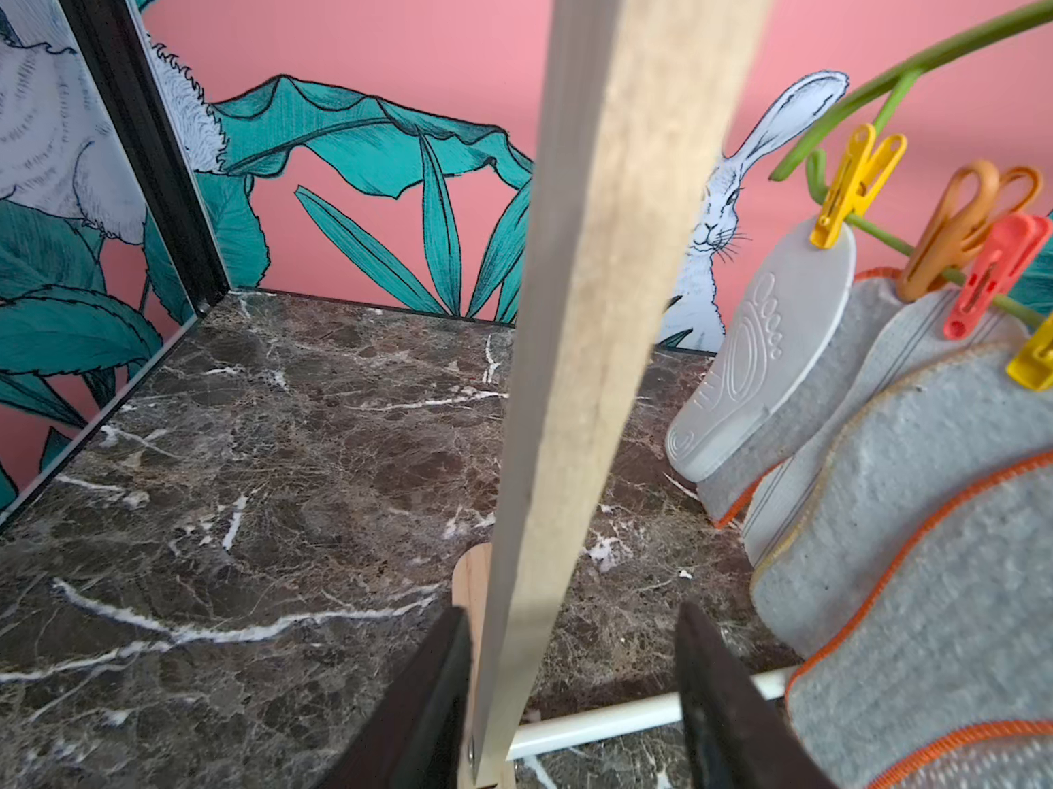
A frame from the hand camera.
- To put the felt insole located at <1044, 614> at the smooth pale insole located at <790, 308>, which way in the frame must it move? Answer with up or down.
- Up.
- The felt insole located at <1044, 614> stays put; to reach it, must the smooth pale insole located at <790, 308> move farther from the camera or closer to it?
- Closer.
- which way does the felt insole located at <1044, 614> need to move to get to the smooth pale insole located at <790, 308>? left or right?
- Left.
